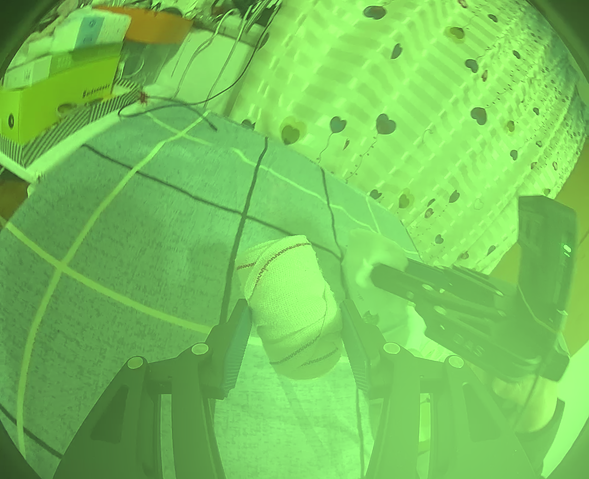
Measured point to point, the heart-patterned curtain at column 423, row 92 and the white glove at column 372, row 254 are 61 cm apart.
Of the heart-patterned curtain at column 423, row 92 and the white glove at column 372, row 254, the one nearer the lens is the white glove.
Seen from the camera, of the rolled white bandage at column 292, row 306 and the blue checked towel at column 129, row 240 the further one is the blue checked towel.
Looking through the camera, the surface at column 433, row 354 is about 28 cm away.
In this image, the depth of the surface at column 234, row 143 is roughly 40 cm.
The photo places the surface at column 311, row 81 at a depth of 44 cm.
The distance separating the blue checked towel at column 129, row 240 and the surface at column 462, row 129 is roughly 86 cm.
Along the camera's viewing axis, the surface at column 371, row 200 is 63 cm out.
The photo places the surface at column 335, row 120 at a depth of 49 cm.
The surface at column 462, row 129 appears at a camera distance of 50 cm.
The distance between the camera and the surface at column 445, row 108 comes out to 45 cm.
